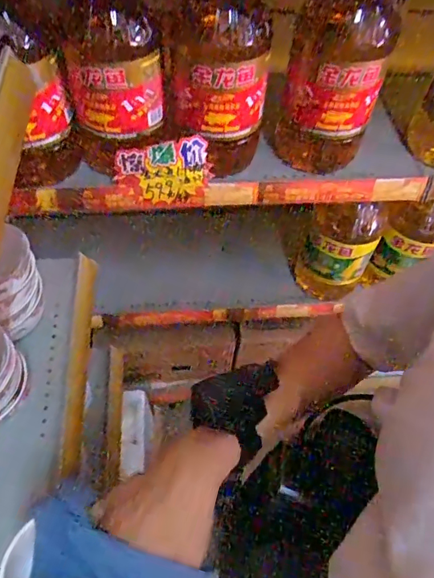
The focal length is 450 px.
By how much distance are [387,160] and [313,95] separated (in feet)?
0.70

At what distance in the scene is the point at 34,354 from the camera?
0.59 metres

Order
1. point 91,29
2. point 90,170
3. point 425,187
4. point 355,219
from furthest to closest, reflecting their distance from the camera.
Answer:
point 355,219 > point 425,187 > point 90,170 > point 91,29

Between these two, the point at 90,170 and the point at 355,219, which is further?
the point at 355,219

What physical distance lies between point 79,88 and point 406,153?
558 mm

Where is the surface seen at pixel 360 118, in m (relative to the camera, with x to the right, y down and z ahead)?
(0.227, -0.271, 0.717)

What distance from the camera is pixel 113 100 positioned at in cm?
64.4

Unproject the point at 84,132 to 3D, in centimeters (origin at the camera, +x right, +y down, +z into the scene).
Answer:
(-20.3, -23.9, 68.1)

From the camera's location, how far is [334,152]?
0.78m

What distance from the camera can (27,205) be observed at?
713mm

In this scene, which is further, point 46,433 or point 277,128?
point 277,128

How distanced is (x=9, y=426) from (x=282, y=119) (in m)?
0.59

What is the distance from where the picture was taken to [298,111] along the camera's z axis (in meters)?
0.71

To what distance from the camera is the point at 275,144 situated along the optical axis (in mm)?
751

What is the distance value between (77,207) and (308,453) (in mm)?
547

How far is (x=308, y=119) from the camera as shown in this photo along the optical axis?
0.72 meters

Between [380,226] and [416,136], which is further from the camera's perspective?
[380,226]

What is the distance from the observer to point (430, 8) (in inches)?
25.58

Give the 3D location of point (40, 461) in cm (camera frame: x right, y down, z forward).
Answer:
(-21.1, 20.6, 52.4)

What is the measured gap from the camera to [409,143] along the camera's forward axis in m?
0.78

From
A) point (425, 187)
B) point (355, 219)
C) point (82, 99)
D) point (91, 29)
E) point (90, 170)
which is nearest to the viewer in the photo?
point (91, 29)

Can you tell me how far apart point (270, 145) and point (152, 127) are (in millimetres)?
197

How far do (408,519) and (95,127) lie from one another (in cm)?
64.1
